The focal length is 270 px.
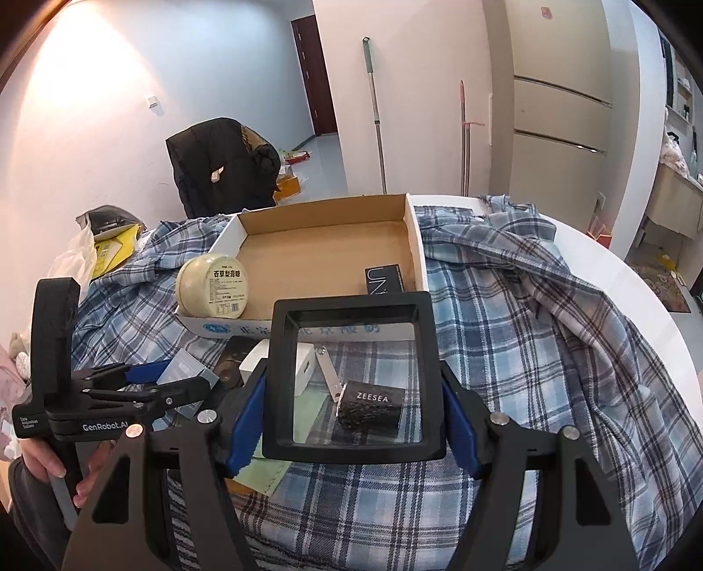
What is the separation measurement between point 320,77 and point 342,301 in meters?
4.479

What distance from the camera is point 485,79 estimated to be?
0.984 metres

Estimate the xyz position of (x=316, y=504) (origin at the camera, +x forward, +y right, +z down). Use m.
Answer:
(0.140, -0.023, 0.142)

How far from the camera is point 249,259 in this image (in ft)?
1.102

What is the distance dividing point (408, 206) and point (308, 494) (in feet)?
0.972

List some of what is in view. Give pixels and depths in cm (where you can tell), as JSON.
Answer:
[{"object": "pale green pouch", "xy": [268, 470], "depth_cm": 12.7}, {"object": "black carton", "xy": [385, 279], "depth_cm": 25.2}, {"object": "white plug adapter", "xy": [303, 369]}]

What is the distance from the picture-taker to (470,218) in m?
0.307

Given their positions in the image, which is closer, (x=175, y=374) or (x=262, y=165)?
(x=175, y=374)

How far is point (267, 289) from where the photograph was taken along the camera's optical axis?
29.3 cm

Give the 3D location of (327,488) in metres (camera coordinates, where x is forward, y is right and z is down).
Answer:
(0.148, -0.015, 0.132)

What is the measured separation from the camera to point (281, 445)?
86mm

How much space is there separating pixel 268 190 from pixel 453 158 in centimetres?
112.7

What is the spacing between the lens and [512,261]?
0.712 ft

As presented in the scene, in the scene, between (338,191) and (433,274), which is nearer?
(433,274)

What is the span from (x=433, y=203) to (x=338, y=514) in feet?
1.321

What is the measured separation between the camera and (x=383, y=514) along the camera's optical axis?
13.0 centimetres

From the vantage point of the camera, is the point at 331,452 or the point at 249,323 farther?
the point at 249,323

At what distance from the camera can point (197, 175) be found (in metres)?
1.245
